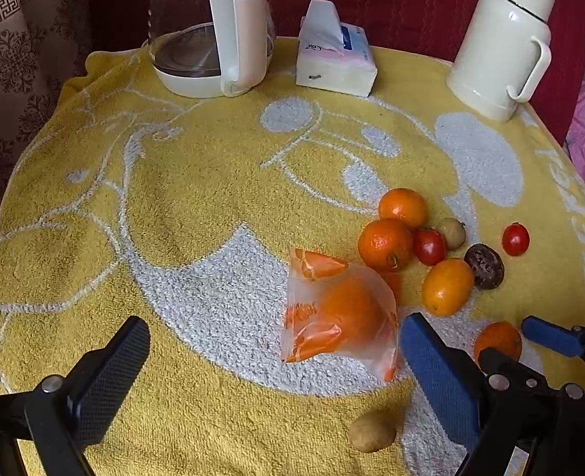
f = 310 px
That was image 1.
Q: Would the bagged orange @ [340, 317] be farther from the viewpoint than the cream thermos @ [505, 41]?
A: No
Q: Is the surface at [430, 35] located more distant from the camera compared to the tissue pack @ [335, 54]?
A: Yes
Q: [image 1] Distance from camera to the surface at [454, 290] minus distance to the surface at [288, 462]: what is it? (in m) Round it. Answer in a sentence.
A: It's 0.04 m deeper.
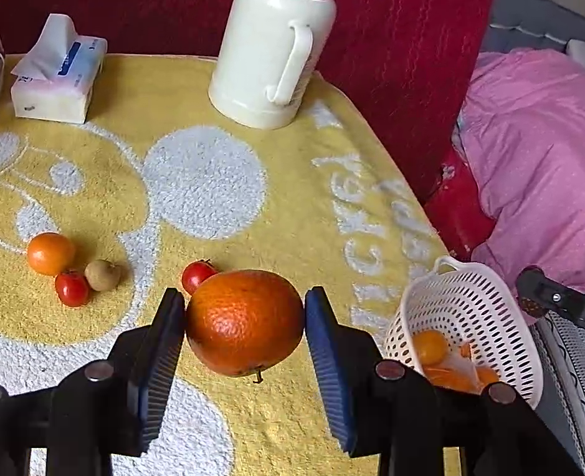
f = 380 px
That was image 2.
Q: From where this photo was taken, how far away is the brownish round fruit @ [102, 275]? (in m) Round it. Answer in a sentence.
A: It's roughly 0.28 m from the lens.
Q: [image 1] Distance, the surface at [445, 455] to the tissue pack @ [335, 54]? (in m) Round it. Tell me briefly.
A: Roughly 0.39 m in a straight line.
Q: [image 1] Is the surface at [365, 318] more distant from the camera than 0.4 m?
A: No
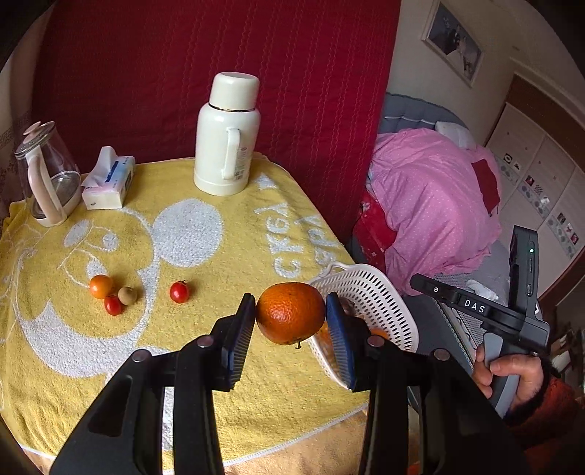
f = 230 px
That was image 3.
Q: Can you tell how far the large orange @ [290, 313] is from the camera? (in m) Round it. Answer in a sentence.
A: The large orange @ [290, 313] sits about 0.11 m away.
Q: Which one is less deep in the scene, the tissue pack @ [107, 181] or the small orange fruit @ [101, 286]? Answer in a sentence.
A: The nearer one is the small orange fruit.
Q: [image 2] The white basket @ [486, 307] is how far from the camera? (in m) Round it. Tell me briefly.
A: Around 0.38 m.
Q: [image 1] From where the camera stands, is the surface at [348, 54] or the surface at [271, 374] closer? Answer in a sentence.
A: That's the surface at [271, 374].
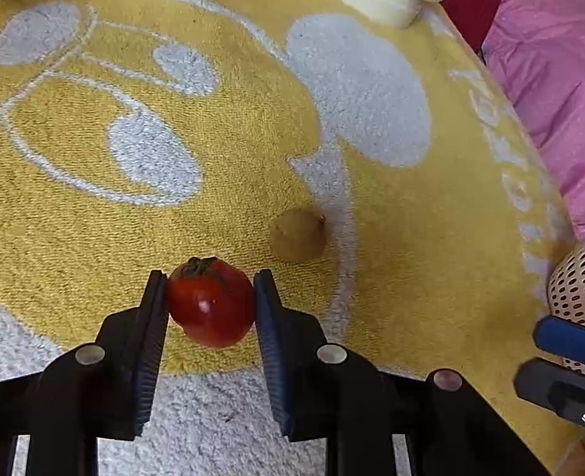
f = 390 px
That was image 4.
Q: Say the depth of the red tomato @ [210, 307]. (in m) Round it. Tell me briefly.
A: 0.11 m or so.
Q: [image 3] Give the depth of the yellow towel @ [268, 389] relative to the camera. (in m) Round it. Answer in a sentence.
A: Its depth is about 0.24 m.
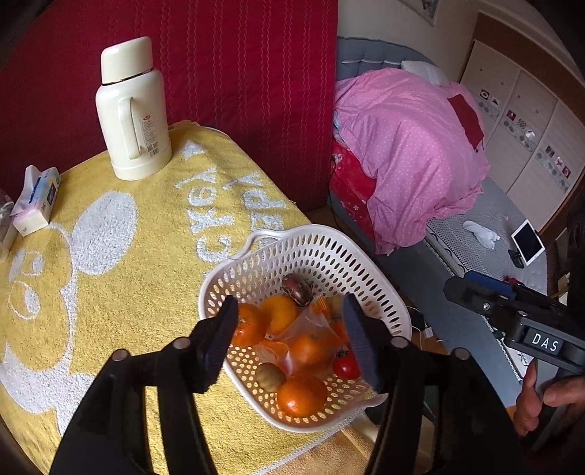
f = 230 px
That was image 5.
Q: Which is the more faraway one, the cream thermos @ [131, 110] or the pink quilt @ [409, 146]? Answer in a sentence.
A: That's the pink quilt.
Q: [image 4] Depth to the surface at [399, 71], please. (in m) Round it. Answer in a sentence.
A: It's roughly 0.31 m from the lens.
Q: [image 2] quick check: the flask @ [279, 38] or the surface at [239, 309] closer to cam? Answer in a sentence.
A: The surface at [239, 309] is nearer.
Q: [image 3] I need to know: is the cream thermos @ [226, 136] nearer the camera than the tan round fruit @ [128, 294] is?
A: No
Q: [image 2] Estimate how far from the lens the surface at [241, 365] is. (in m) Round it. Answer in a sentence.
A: It's about 0.11 m away.
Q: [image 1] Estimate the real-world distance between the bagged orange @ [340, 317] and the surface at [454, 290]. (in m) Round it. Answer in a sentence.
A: It comes to 0.10 m.
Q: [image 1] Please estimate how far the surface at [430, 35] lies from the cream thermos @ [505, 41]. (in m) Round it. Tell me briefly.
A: About 0.55 m apart.
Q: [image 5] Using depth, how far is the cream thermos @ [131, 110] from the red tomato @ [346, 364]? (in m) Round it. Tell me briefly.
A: Just about 0.39 m.
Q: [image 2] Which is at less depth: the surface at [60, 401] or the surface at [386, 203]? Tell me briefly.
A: Looks like the surface at [60, 401].
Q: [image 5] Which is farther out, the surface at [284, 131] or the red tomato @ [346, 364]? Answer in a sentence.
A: My answer is the surface at [284, 131].
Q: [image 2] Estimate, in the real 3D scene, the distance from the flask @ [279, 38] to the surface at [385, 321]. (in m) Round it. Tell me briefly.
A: Just about 0.32 m.
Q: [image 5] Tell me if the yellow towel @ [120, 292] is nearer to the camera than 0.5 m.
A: Yes
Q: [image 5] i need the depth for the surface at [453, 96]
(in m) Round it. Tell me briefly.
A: 1.15 m.
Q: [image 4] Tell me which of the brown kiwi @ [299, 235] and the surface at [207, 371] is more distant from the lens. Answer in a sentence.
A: The brown kiwi @ [299, 235] is deeper.
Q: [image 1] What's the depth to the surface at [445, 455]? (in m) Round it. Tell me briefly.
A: 0.16 m.
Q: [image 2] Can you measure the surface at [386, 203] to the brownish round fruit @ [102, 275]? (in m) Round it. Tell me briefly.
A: approx 0.34 m
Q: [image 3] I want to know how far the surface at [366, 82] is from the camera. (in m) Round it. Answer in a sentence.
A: I'd estimate 0.90 m.
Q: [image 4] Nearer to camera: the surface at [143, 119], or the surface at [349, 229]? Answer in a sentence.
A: The closer one is the surface at [143, 119].
